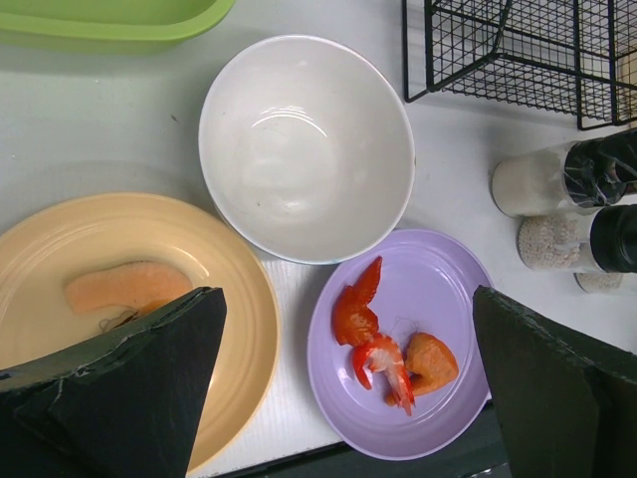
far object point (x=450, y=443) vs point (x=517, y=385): Point (x=450, y=443).
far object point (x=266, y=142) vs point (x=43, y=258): Point (x=266, y=142).
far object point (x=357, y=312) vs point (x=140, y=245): Point (x=357, y=312).
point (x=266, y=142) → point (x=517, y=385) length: 27.5cm.
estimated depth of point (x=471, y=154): 42.7cm.
